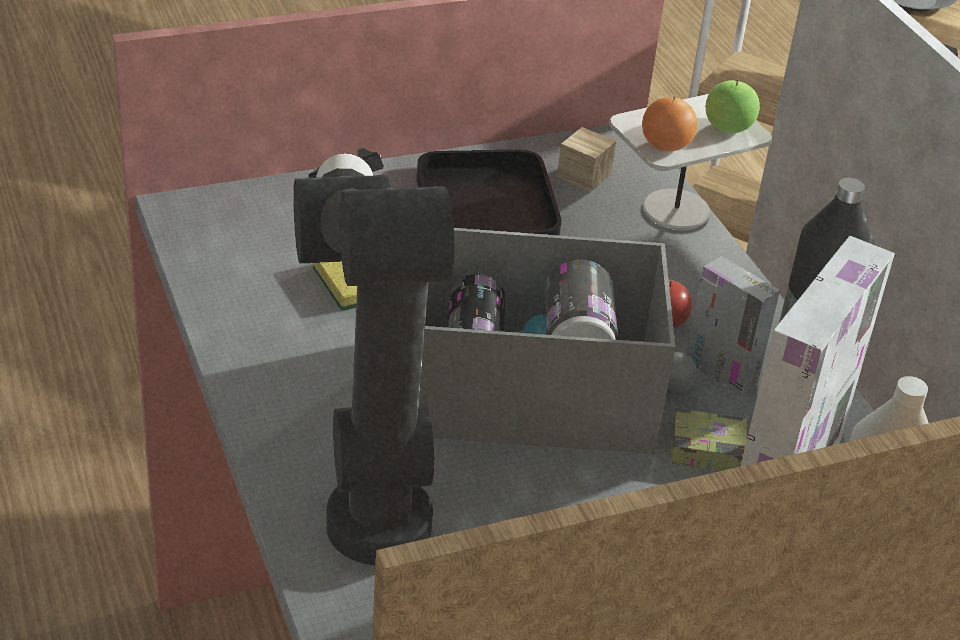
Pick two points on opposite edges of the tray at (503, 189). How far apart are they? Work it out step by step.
Real span ≈ 19.7 cm
Edges: (417, 183), (553, 193)
Apparent span = √((553 - 417)² + (193 - 183)²) = 136 px
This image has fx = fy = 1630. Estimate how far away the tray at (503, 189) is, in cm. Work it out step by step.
Distance from the camera = focal length × real span / apparent span = 1630 × 19.7 / 136 = 236.1 cm
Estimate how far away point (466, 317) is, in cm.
195.9
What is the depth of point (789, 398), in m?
1.712
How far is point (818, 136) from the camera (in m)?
2.580
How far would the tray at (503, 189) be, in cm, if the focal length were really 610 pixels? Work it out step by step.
Distance from the camera = focal length × real span / apparent span = 610 × 19.7 / 136 = 88.4 cm
